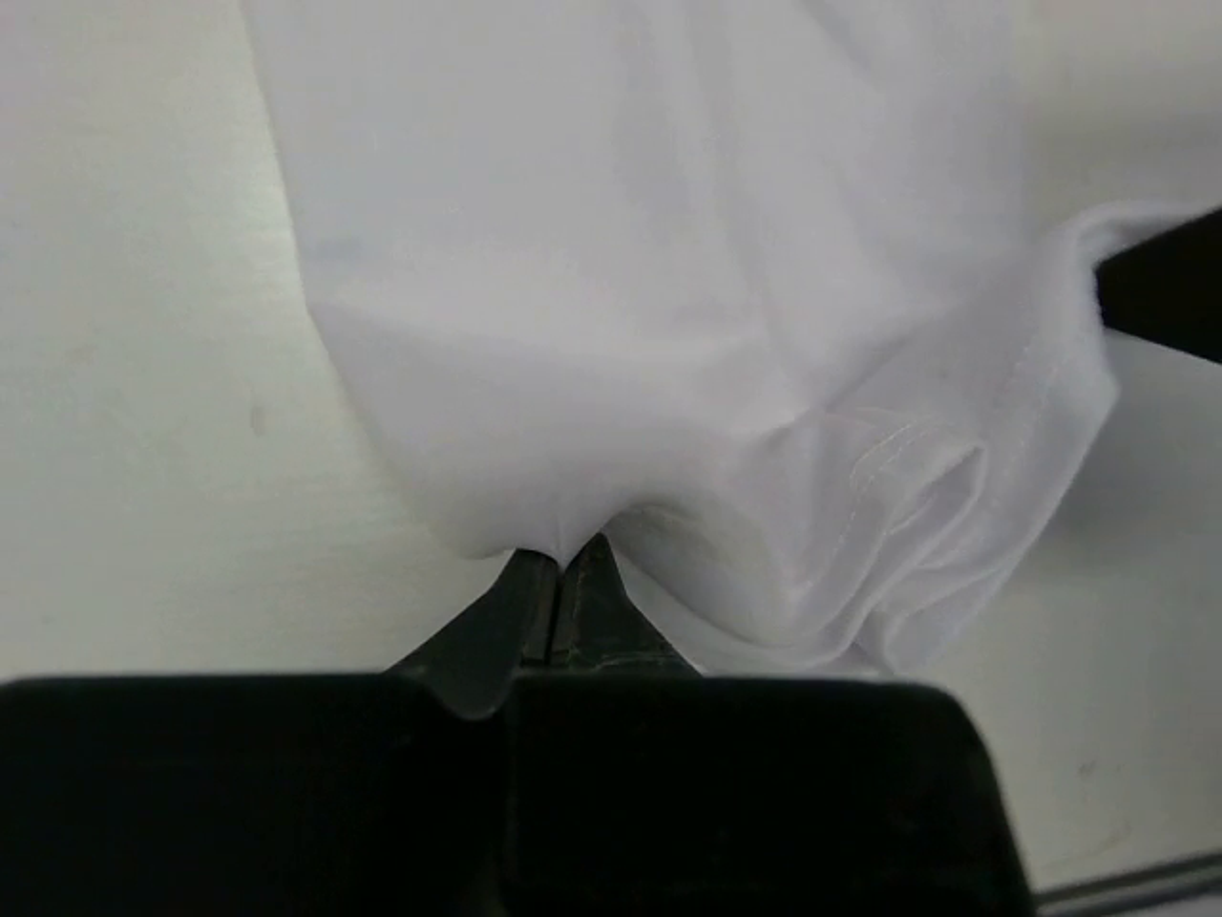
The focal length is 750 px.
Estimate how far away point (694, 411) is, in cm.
21.7
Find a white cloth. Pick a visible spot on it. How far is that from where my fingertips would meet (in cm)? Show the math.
Where the fingertips would meet: pixel (569, 550), depth ≈ 14.9 cm
White cloth: pixel (684, 277), depth ≈ 21.7 cm
Forward = object depth − fingertip depth = 21.7 − 14.9 = 6.8 cm
Right of the fingertips ≈ 3.1 cm
Down from the fingertips ≈ -7.1 cm
Distance = √(forward² + right² + down²) = √(6.8² + 3.1² + (-7.1)²) = 10.3 cm
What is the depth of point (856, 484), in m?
0.197
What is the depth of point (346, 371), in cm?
21.0
